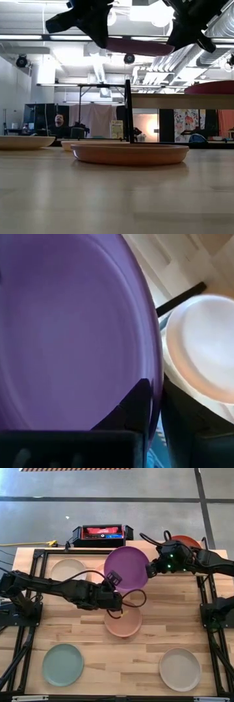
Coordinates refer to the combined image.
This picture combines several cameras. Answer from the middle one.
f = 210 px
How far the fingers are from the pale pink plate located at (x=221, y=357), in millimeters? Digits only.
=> 267
